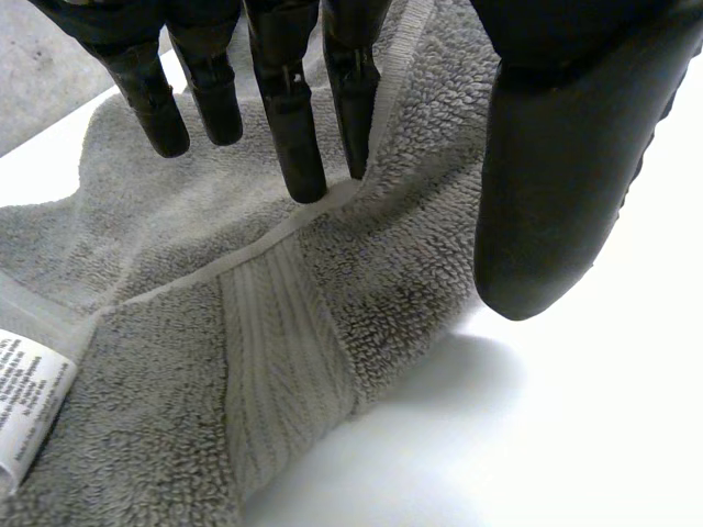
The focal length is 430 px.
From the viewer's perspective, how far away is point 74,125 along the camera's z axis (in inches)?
21.85

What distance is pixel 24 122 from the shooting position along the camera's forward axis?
0.576 m

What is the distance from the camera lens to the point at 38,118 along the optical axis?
589 millimetres

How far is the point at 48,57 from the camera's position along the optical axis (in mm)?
594

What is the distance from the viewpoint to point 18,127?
570 mm
